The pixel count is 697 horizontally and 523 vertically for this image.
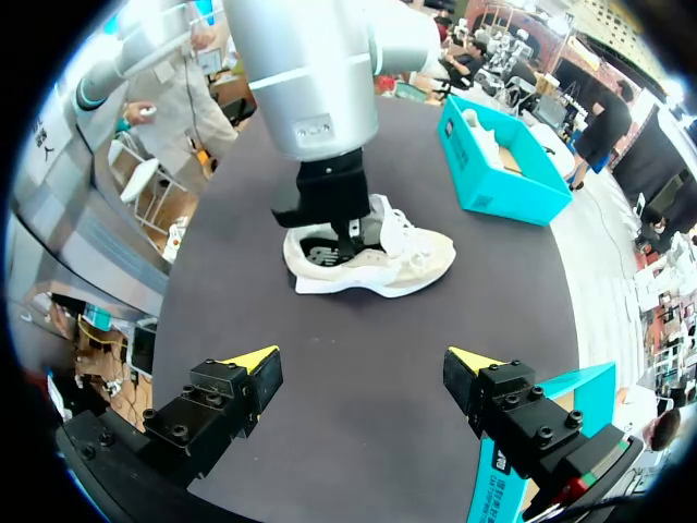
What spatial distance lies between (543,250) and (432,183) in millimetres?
354

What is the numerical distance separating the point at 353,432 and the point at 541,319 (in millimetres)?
452

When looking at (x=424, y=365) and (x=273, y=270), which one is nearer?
(x=424, y=365)

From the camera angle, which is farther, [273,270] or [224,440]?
[273,270]

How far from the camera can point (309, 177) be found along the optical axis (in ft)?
0.635

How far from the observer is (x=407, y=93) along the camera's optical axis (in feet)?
5.524

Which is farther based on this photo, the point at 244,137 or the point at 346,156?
the point at 244,137

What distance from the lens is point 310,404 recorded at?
0.307m

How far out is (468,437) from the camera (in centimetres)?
29.2

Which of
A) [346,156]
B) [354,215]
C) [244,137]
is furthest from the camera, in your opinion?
[244,137]

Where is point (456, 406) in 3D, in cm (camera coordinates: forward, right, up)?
(31.8, 15.9, -23.8)

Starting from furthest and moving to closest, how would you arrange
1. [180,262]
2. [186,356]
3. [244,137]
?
[244,137] > [180,262] > [186,356]

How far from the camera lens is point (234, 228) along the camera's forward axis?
16.70 inches

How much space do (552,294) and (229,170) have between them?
890 mm

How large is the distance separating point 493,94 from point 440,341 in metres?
4.559

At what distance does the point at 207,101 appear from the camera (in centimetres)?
64.1

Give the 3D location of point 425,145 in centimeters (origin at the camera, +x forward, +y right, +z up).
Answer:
(58.9, 18.0, 36.0)

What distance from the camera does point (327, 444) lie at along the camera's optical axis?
28.1cm

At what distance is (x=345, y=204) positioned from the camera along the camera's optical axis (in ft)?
0.726

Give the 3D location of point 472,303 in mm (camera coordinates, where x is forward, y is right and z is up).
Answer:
(399, 205, -67)

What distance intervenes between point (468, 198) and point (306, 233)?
0.360 meters

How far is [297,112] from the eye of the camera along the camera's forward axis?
0.128 m

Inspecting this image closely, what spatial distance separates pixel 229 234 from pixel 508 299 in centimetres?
59.6
